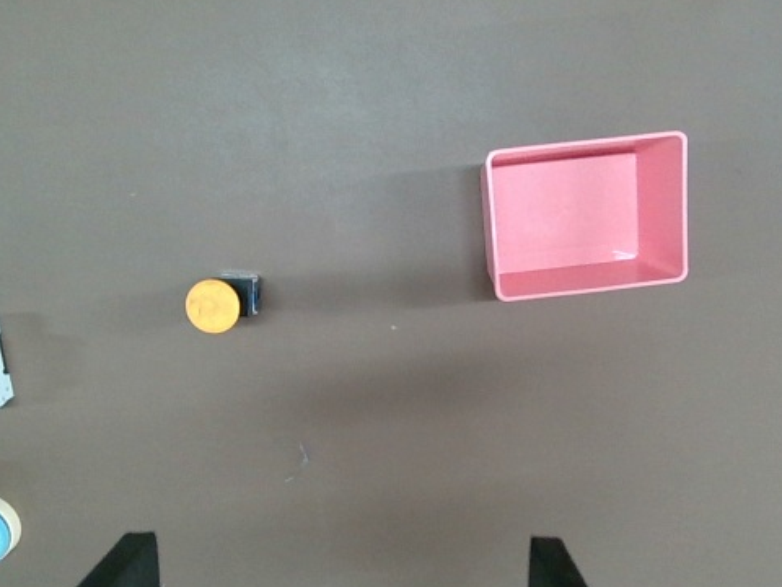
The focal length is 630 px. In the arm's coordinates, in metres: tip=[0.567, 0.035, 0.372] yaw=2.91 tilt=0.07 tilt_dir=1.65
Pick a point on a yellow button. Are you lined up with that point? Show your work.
Yellow button: at (217, 302)
Spot straight below the gripper: (364, 311)
Offset right in the picture ≈ -0.104 m
Offset up in the picture ≈ 0.022 m
Picture right, in the arm's axes = (cos(yaw), sin(yaw)) = (cos(2.91), sin(2.91)) = (-0.973, 0.230)
Picture up, in the arm's axes = (-sin(yaw), cos(yaw)) = (-0.230, -0.973)
Move = offset right × picture right + offset up × picture up = -0.104 × (-0.973, 0.230) + 0.022 × (-0.230, -0.973) = (0.096, -0.045) m
New position = tip + move = (0.567, 0.035) + (0.096, -0.045) = (0.663, -0.010) m
Length of the move = √(0.096² + (-0.045)²) = 0.106 m
Lined up (within 0.02 m)? 0.106 ≥ 0.02, so no
